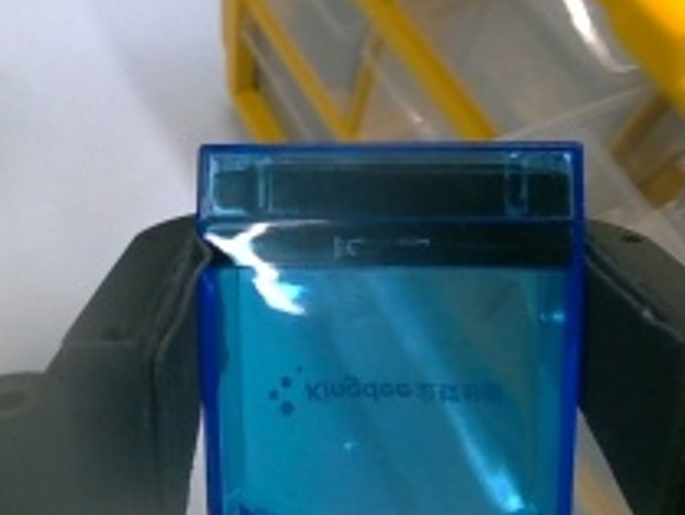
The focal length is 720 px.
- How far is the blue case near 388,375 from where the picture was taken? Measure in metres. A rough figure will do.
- About 0.09 metres
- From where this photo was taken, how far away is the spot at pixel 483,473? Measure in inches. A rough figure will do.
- About 4 inches
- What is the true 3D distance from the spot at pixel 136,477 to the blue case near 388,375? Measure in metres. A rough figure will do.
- About 0.03 metres
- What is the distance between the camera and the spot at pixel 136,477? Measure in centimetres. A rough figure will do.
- About 7 centimetres
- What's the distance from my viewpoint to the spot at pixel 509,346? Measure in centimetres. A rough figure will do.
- About 9 centimetres
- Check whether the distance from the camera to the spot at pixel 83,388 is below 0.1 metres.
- Yes
